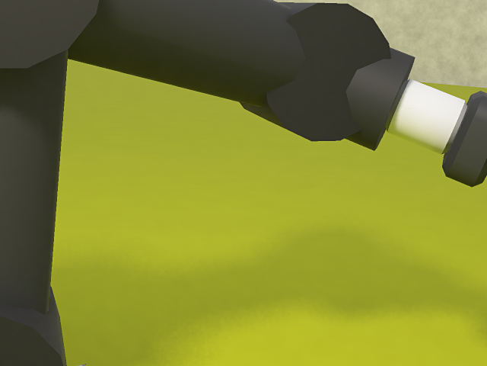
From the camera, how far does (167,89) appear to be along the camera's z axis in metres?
2.822

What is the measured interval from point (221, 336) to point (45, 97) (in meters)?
0.386

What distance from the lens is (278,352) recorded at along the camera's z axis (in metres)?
0.687

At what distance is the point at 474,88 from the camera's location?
332.5cm

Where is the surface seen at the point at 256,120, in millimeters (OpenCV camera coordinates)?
(36, -168, 2115)

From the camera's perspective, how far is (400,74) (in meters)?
0.517

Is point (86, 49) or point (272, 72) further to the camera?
point (272, 72)

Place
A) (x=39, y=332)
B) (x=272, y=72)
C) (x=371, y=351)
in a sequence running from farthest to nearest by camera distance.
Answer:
(x=371, y=351) → (x=272, y=72) → (x=39, y=332)

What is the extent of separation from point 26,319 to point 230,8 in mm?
209

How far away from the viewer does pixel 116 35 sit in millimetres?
409

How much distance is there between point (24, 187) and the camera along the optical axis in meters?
0.386

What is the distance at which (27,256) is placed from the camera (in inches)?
15.55

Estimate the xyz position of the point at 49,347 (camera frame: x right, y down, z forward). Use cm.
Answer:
(-9.6, 8.1, 38.6)

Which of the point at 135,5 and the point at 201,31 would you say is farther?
the point at 201,31

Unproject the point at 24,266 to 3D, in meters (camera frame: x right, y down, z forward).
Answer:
(-0.111, 0.042, 0.395)

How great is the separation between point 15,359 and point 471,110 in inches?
12.21

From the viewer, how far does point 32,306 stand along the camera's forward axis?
0.406m

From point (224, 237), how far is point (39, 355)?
0.645 metres

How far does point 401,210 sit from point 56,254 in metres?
0.543

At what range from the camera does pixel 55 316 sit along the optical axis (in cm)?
44.4

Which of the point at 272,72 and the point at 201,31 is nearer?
the point at 201,31

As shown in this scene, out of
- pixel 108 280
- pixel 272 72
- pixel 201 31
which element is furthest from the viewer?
pixel 108 280

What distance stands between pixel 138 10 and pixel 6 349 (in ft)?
0.603
